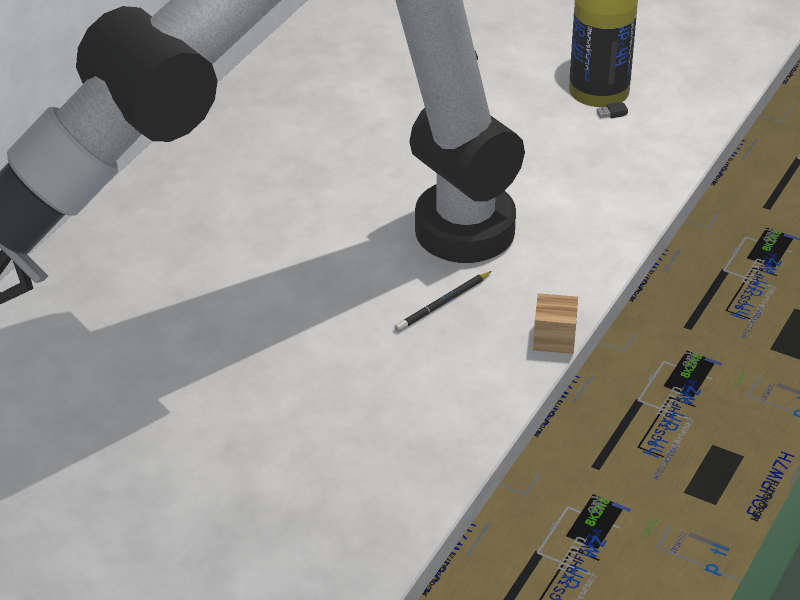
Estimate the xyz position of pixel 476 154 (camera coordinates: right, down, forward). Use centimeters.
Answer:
(7.2, -13.7, 177.1)

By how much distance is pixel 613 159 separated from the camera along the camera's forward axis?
6.520ft

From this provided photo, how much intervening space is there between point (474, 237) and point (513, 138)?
0.11 metres

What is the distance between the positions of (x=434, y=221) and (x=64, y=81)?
0.53 m

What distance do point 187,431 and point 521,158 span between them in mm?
422

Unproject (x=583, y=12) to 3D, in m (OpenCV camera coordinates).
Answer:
(0.195, -0.305, 1.991)

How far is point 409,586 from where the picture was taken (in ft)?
5.09

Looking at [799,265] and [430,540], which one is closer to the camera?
[430,540]

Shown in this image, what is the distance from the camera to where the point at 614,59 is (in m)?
2.02

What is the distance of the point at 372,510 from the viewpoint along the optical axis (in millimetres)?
1615

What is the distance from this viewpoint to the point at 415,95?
2.08 metres

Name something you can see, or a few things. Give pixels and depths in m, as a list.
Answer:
- pen [440, 301]: 1.808 m

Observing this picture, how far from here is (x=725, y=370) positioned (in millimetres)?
2957

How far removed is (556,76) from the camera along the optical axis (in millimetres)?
2103

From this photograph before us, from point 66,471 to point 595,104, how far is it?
29.34 inches

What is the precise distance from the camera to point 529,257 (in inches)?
73.51

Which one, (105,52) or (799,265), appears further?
(799,265)

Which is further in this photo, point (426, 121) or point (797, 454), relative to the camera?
point (797, 454)
